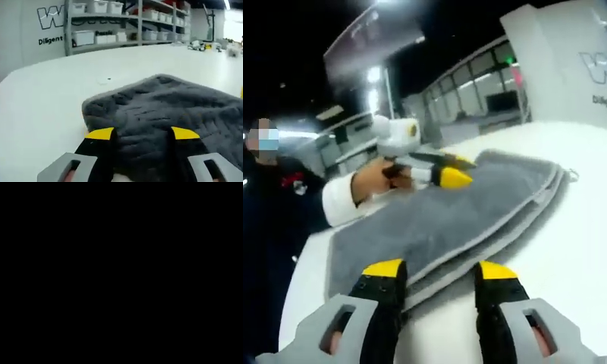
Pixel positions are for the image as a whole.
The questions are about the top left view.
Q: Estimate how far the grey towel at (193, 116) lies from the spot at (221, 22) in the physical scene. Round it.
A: 631 cm
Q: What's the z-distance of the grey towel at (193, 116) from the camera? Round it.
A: 12 cm
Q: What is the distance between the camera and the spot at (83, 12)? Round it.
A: 163 cm
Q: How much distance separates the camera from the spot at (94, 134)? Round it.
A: 10 cm
